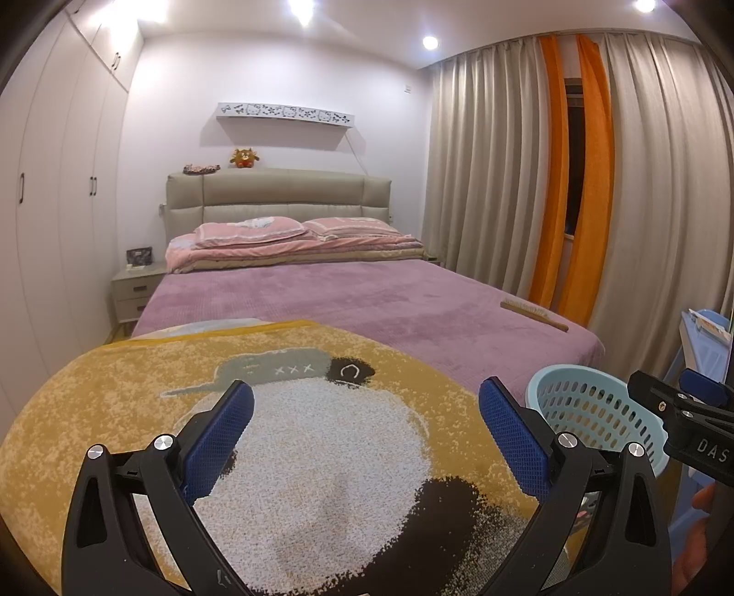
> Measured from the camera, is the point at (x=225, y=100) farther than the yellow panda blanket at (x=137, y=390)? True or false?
True.
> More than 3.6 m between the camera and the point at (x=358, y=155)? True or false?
False.
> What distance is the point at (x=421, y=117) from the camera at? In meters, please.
2.44
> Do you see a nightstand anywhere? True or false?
True.
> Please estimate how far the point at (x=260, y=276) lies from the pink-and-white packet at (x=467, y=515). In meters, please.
Not in this picture.
